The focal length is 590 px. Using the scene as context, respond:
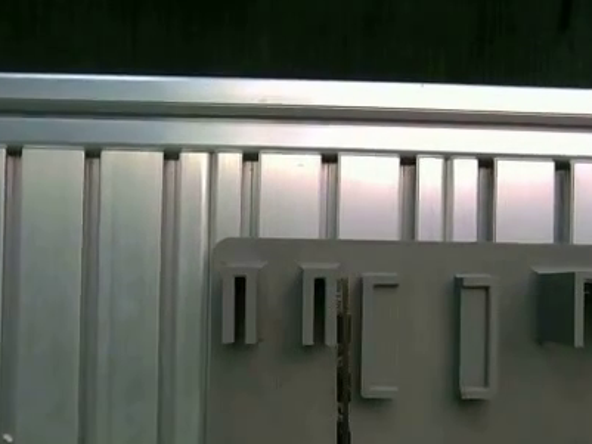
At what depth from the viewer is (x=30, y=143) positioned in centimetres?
29.7

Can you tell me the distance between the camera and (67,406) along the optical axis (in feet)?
0.929

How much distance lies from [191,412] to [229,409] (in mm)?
20

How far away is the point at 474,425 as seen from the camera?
0.278 meters

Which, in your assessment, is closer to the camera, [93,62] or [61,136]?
[61,136]

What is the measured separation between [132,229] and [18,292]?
0.065 meters

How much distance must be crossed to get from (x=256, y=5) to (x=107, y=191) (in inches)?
36.81

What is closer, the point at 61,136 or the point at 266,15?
the point at 61,136

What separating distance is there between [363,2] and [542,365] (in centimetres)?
99.0

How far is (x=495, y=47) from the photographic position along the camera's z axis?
1.134 meters

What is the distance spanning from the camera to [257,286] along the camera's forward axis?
0.871ft

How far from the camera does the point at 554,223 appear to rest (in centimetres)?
29.6

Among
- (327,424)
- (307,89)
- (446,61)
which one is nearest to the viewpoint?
(327,424)

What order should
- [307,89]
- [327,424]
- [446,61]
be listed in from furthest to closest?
[446,61], [307,89], [327,424]

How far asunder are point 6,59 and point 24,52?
37 mm

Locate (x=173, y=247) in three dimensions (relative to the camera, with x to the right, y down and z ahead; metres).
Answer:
(-0.061, 0.013, 0.293)

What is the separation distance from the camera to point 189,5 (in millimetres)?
1144

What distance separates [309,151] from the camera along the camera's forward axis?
0.299 meters

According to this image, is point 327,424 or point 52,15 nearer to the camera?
point 327,424

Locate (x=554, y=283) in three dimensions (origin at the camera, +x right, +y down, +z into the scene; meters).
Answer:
(0.120, 0.029, 0.268)

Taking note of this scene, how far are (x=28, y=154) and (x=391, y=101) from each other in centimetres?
18.3

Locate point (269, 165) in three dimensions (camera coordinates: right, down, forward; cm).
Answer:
(-1.3, -2.7, 29.7)

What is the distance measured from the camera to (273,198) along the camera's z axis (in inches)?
11.61
